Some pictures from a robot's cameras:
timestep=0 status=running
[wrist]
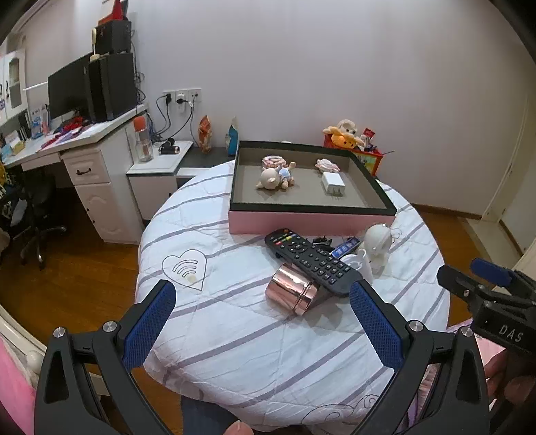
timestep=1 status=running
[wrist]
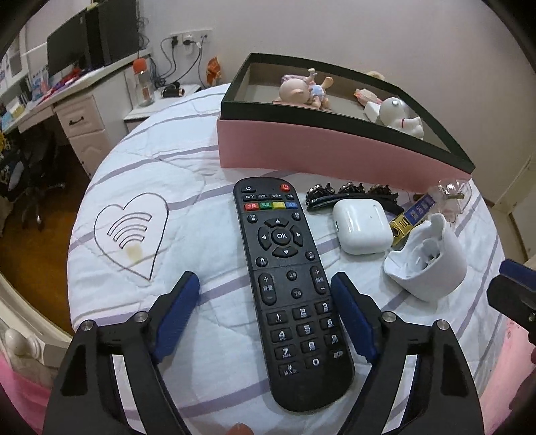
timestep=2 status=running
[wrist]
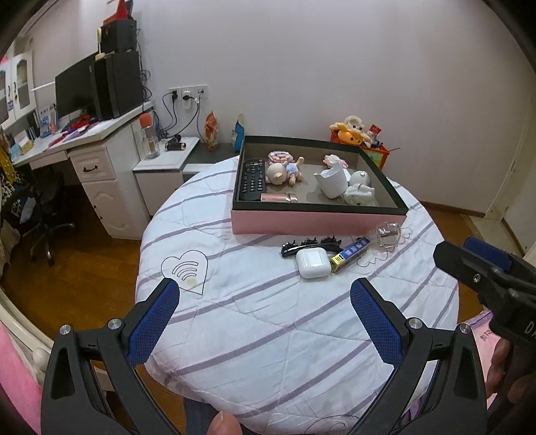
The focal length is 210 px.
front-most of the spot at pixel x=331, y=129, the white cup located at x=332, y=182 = white cup located at x=332, y=182
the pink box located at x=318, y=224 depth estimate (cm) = 28.9
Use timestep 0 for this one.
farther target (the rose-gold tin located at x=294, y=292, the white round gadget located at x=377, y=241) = white round gadget
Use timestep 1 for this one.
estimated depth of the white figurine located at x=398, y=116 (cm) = 18.1
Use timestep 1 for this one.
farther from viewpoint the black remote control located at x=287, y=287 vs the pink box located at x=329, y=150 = pink box
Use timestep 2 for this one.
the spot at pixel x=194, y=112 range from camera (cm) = 110.1
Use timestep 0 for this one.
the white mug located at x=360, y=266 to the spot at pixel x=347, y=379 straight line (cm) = 13.9
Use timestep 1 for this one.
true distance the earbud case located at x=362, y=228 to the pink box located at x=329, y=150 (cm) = 6.5
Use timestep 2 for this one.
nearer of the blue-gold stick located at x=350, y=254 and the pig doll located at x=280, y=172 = blue-gold stick
